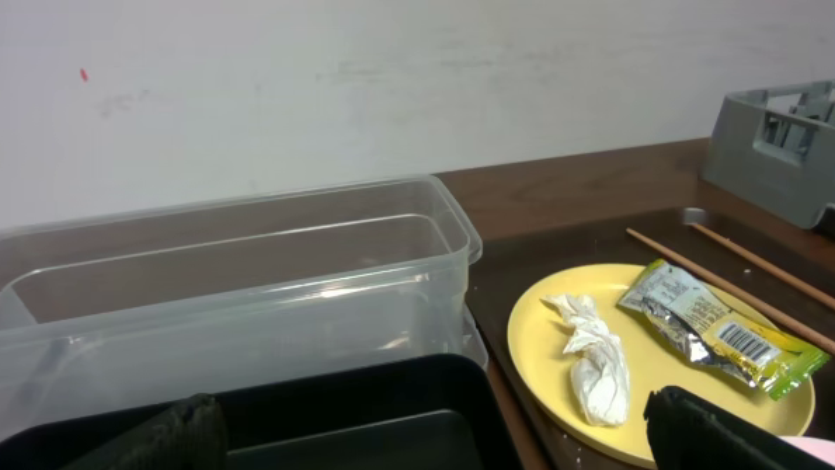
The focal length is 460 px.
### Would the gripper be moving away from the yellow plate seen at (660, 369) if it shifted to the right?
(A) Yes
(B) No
B

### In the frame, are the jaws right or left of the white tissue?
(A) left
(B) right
A

